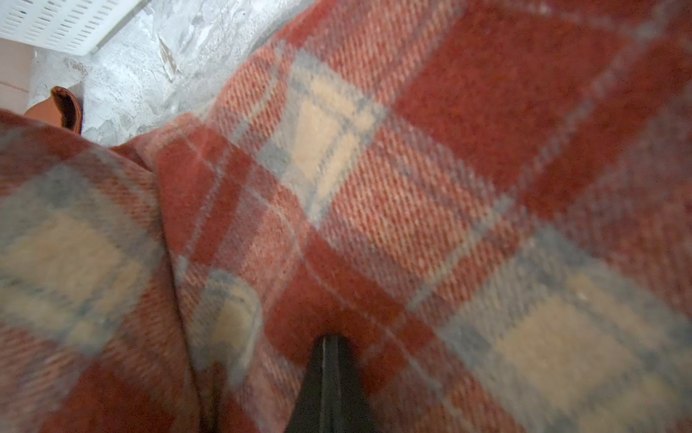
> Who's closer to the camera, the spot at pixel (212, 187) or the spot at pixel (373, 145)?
the spot at pixel (373, 145)
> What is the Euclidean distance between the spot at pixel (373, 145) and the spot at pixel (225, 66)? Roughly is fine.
13 cm
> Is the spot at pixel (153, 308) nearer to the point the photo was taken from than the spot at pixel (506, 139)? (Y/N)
N
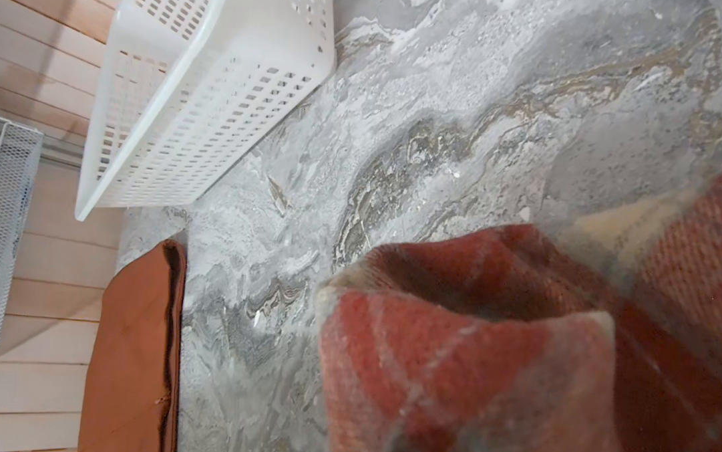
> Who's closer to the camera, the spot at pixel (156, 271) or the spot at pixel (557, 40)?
the spot at pixel (557, 40)
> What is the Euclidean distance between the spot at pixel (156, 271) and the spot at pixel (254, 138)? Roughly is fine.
26 cm
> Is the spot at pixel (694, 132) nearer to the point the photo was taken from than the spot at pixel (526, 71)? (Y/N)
Y
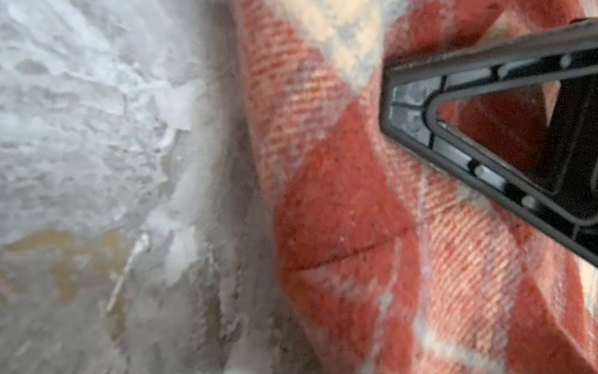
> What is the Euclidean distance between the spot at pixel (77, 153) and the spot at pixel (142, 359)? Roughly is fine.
4 cm
